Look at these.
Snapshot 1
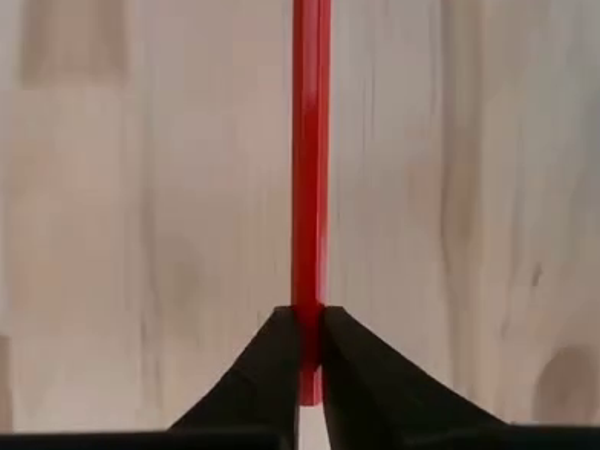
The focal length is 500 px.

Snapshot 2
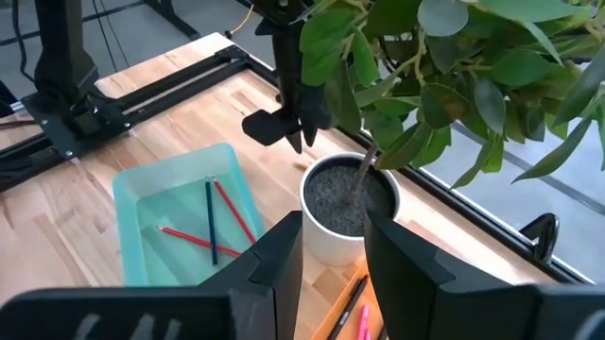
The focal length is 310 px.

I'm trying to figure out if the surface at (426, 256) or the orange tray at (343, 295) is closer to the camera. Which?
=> It looks like the surface at (426, 256) is nearer.
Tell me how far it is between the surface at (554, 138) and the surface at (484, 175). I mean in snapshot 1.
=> Roughly 0.8 inches.
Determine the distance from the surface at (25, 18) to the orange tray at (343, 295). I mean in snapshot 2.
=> roughly 123.2 inches
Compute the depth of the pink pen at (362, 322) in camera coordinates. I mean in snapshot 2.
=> About 16.6 inches from the camera.
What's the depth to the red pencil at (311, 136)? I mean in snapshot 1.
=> The camera is 4.1 inches from the red pencil at (311, 136).
